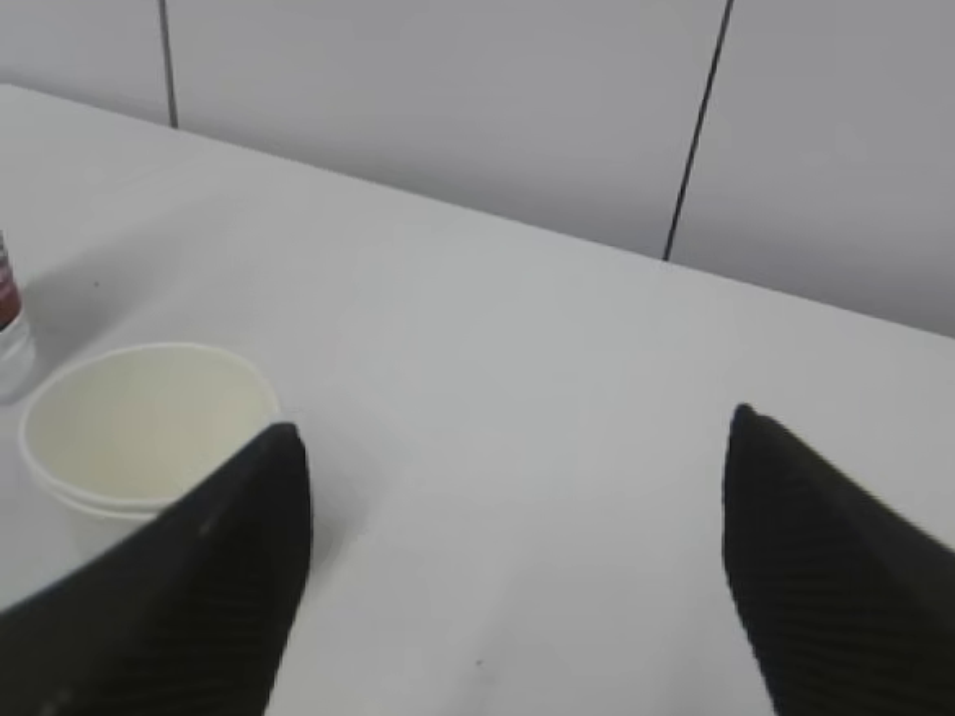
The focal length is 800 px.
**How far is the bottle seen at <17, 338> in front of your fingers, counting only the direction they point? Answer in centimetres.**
Roughly 21.7 cm.

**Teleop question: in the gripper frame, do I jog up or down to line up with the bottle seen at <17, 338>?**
Down.

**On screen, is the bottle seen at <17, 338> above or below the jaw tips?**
Above.

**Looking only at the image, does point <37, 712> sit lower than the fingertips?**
Yes.

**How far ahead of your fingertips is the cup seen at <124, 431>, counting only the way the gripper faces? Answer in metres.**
Roughly 0.131 m.

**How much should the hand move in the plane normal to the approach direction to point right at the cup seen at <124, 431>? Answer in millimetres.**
Left by 128 mm, down by 76 mm.

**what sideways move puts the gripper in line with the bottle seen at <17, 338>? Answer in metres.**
Left by 0.212 m.

